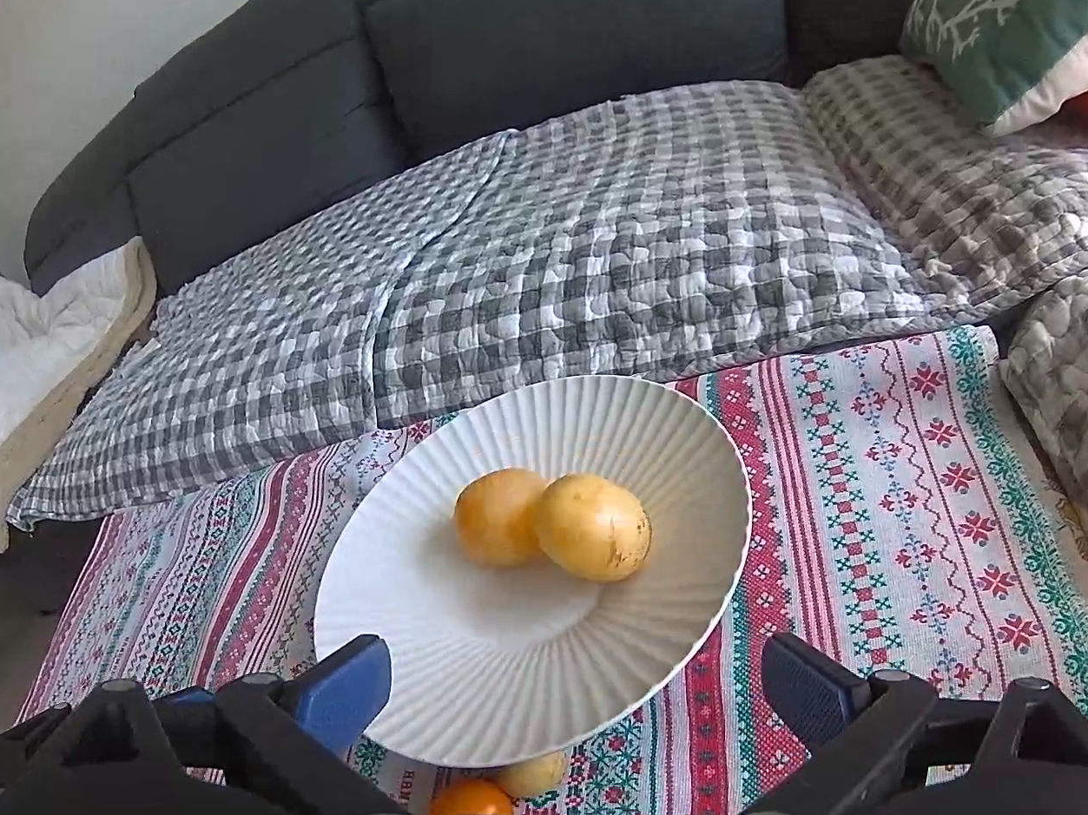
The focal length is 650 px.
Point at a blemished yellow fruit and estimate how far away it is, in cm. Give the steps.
Location: (592, 526)
Endpoints: (536, 500), (647, 555)
Size in pixels = √((647 − 536)² + (555 − 500)²) = 124 px
Physical size ≈ 5.4 cm
Depth = focal length × physical size / size in pixels = 650 × 5.4 / 124 = 28.3 cm
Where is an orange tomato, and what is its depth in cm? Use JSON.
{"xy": [467, 797], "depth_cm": 22.4}
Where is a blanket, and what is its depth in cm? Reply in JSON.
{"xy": [689, 228], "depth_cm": 38.1}
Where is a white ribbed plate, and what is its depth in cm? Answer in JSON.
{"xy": [511, 663], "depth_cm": 27.4}
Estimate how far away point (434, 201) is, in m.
0.638
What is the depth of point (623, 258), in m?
0.386
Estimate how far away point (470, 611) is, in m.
0.308
